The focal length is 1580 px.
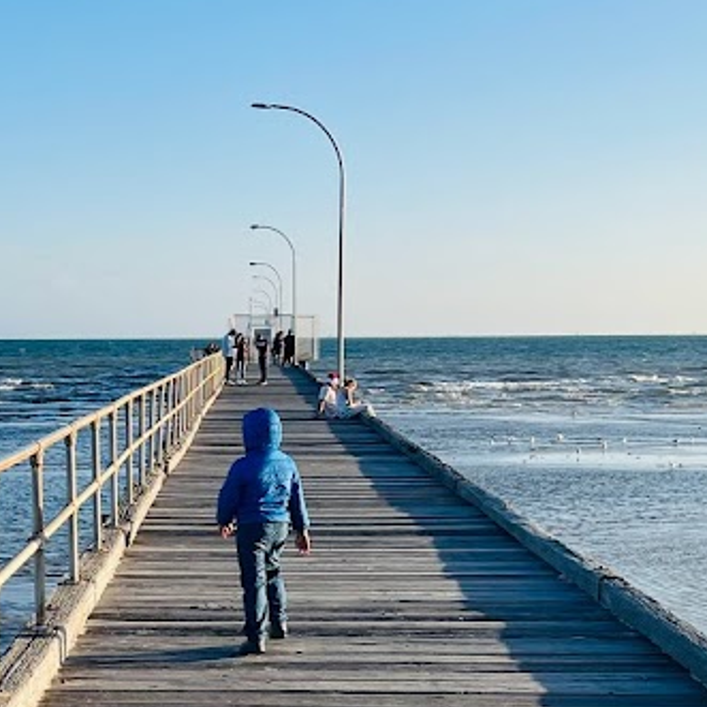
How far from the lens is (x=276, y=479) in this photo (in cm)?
762

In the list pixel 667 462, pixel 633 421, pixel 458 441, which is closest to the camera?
pixel 667 462

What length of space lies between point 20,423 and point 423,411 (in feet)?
53.2

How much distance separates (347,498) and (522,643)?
7559 millimetres

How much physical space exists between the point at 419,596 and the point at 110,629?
2.13 meters

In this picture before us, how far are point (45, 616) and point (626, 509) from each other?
17.9 meters

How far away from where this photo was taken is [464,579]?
33.7 ft

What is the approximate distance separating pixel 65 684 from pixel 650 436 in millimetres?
37265

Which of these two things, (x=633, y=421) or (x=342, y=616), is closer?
(x=342, y=616)

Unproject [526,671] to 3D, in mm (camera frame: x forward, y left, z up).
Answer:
(7356, -806, -1479)

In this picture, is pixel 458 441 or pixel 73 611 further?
pixel 458 441

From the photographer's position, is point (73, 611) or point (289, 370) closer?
point (73, 611)

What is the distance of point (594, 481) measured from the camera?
96.3 feet

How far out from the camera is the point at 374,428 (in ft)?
82.7

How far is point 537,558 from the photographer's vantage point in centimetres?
1137

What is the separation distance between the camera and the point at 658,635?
7.87 meters

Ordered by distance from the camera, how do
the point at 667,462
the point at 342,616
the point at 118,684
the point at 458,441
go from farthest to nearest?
the point at 458,441, the point at 667,462, the point at 342,616, the point at 118,684

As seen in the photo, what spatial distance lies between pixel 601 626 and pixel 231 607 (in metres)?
2.06

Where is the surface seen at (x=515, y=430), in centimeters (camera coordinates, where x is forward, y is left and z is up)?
(4516, -451, -220)

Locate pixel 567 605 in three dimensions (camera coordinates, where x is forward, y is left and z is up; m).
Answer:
(9.31, -1.24, -1.48)

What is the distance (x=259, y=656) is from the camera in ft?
24.8

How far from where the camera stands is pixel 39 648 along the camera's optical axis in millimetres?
6682

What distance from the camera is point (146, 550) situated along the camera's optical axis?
1153 cm
